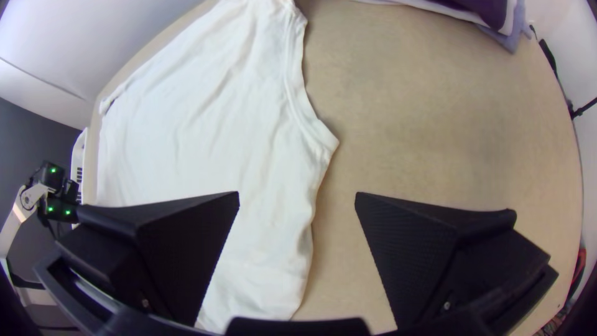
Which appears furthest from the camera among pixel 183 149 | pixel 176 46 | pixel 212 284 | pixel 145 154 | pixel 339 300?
pixel 176 46

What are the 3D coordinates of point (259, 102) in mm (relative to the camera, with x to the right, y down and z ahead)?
(-48, -49, 253)

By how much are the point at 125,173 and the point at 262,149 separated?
339mm

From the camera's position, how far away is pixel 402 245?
66 mm

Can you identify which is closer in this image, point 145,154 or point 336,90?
point 336,90

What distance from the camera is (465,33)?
0.598 feet

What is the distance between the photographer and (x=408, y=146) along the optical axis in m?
0.186

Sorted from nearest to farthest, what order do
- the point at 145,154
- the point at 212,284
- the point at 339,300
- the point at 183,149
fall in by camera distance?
the point at 339,300 < the point at 212,284 < the point at 183,149 < the point at 145,154

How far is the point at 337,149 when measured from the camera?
209mm

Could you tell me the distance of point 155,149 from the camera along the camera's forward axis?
30.7 centimetres

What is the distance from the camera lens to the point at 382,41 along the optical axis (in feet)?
0.714

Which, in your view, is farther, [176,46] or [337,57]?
[176,46]

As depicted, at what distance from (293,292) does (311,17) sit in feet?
1.119

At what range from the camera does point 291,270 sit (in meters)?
0.194

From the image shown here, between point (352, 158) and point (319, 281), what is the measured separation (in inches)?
5.10

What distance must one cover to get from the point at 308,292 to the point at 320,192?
109mm

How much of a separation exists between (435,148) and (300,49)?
19.4 cm

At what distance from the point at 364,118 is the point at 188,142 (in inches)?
9.39

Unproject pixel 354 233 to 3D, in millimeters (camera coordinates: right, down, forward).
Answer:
(52, 85, 185)

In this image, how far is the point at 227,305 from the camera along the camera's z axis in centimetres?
20.6

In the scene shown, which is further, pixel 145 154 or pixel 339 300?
pixel 145 154

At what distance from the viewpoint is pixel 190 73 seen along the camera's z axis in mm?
317

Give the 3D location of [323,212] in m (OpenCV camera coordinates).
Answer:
(0.023, 0.068, 0.199)
